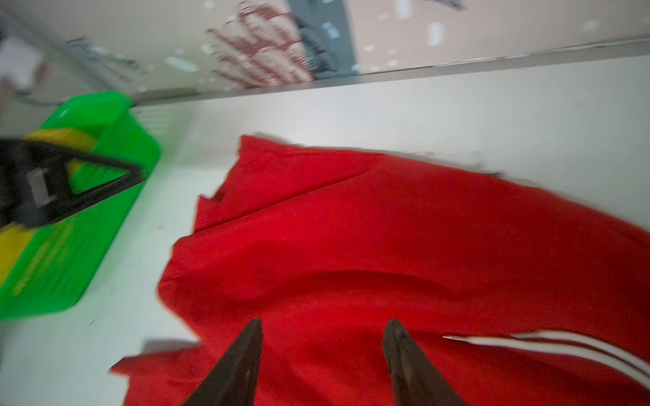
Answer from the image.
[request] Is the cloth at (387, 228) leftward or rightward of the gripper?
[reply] Right
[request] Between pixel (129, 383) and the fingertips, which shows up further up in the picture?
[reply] The fingertips
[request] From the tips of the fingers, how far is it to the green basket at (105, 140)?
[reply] 44.6cm
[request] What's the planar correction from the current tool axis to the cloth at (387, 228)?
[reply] Right by 7.0cm and down by 4.8cm
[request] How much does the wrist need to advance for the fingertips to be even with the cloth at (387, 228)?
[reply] 14.2cm
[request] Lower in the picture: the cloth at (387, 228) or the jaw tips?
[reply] The jaw tips
